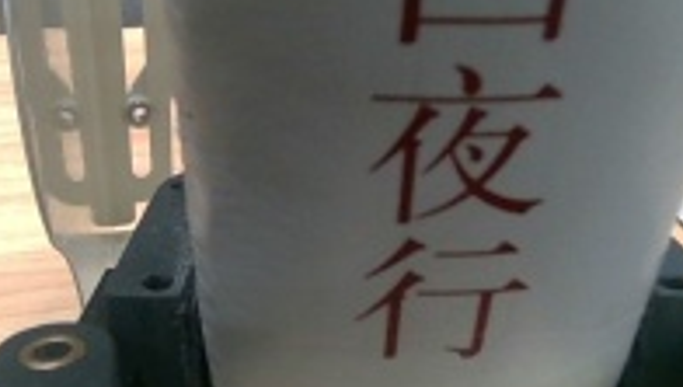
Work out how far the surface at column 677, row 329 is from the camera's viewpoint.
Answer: roughly 7.9 centimetres
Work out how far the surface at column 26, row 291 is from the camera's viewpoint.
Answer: roughly 24.6 centimetres
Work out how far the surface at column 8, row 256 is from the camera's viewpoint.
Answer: roughly 25.7 centimetres
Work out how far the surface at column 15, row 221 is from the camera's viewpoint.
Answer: roughly 27.2 centimetres
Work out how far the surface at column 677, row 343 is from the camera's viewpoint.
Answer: roughly 7.9 centimetres
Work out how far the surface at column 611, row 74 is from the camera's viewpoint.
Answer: roughly 5.3 centimetres
